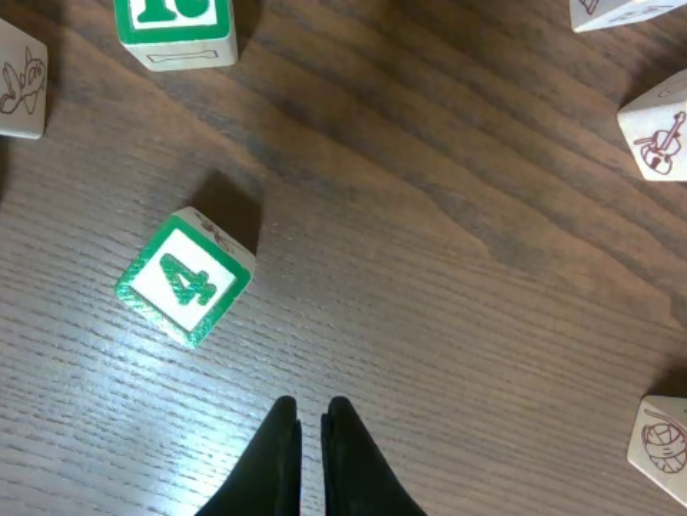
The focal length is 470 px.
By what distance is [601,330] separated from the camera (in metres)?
0.190

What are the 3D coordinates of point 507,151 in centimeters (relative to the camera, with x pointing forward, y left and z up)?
(17.1, -5.8, 3.8)

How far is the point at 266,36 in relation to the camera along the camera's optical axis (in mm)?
151

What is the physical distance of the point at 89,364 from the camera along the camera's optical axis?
0.525ft

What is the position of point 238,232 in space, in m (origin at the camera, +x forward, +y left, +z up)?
(0.160, 0.037, 0.009)

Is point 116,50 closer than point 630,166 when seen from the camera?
Yes

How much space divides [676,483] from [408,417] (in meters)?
0.099

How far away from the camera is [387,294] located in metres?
0.173

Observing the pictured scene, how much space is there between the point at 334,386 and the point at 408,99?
0.107 meters

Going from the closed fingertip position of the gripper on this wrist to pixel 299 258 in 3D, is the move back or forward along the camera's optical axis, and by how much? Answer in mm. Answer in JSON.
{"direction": "forward", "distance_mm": 71}

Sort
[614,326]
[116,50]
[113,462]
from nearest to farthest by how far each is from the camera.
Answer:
[116,50]
[113,462]
[614,326]

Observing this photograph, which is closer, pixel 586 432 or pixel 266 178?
pixel 266 178

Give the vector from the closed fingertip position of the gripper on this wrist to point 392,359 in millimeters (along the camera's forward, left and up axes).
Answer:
(83, -27, -4)

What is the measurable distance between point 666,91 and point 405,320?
11.8cm

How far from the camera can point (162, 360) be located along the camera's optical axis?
0.164m

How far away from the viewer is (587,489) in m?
0.202

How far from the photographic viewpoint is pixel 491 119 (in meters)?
0.168

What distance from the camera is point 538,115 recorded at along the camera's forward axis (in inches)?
6.72

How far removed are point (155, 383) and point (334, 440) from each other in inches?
4.45

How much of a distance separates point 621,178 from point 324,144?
11.2cm

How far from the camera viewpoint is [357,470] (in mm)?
67

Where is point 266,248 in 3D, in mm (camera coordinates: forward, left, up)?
(163, 27, 3)

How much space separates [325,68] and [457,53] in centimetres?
4.6

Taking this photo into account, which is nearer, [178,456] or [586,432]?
[178,456]

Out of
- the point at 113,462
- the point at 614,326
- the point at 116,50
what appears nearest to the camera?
the point at 116,50

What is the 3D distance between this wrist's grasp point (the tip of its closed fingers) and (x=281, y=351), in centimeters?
7.7

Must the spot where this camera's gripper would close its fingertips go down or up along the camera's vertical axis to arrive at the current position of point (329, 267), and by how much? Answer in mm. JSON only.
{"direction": "up", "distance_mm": 30}
